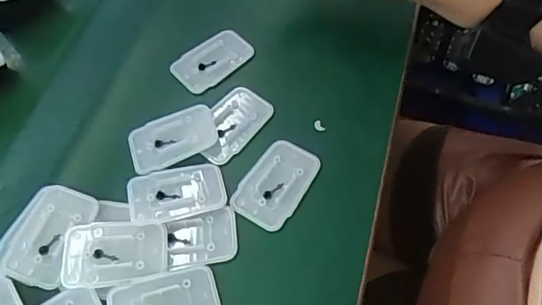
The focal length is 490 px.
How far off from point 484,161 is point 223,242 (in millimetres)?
280

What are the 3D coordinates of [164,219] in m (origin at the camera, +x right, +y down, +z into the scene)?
(-0.076, 0.048, 0.346)

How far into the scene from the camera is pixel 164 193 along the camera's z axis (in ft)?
1.17

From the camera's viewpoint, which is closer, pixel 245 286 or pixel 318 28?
pixel 245 286

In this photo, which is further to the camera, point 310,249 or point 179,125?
point 179,125

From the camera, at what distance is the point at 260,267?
339 mm

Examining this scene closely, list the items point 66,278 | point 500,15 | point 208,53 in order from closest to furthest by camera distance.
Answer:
1. point 66,278
2. point 500,15
3. point 208,53

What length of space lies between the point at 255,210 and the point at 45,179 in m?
0.17

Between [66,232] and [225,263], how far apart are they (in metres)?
0.11

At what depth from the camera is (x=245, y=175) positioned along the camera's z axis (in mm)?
368

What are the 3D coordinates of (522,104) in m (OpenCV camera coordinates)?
(0.299, -0.057, 0.578)

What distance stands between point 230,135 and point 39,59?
232 millimetres

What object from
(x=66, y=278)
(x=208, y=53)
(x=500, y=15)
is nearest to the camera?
(x=66, y=278)

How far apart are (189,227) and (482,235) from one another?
0.22m

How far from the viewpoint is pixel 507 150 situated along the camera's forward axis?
1.561ft

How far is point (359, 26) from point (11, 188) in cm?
31.8

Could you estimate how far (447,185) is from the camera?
1.574 ft

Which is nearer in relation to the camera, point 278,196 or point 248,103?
point 278,196

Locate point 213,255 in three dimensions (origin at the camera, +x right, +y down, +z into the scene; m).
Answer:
(-0.040, 0.071, 0.339)

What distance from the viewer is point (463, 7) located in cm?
38.1

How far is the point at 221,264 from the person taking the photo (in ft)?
1.10

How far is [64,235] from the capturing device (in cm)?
34.1

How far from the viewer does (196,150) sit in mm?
376
